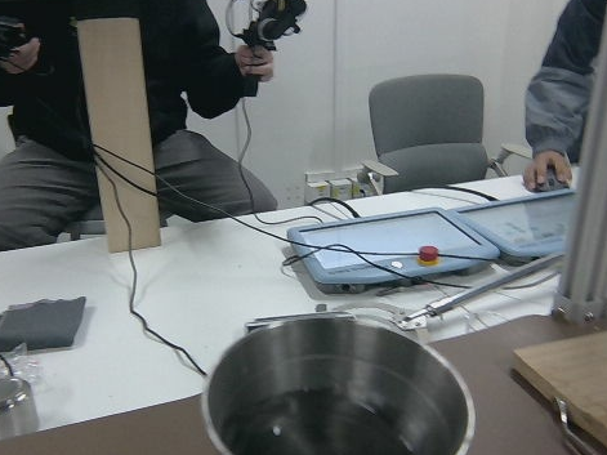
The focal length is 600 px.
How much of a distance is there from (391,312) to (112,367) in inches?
14.48

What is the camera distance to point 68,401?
25.93 inches

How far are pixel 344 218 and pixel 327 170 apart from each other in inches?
58.38

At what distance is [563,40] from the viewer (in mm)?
1450

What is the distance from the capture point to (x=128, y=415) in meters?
0.478

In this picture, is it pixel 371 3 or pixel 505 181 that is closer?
pixel 505 181

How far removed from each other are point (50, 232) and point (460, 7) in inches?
79.51

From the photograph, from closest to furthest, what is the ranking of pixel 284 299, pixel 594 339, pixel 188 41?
pixel 594 339
pixel 284 299
pixel 188 41

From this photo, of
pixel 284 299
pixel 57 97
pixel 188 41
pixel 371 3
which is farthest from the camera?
pixel 371 3

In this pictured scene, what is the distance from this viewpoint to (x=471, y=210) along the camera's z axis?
3.667 feet

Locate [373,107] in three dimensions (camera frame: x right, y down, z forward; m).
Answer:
(0.234, -0.405, 2.045)

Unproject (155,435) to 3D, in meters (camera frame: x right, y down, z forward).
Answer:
(-0.115, 0.161, 0.458)

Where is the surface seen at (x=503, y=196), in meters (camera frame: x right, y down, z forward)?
(0.417, -0.065, 1.278)

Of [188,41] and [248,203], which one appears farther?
[188,41]

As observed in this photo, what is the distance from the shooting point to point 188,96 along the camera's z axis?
142.6 cm

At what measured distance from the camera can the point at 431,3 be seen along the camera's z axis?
250.0 centimetres

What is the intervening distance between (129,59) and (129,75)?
0.079ft

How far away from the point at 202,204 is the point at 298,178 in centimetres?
134.4

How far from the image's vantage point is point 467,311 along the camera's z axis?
0.816 metres

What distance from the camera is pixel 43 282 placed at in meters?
0.941

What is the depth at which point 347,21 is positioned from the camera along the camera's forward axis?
240.3 centimetres

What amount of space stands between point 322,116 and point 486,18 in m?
0.828

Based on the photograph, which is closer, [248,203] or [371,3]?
[248,203]
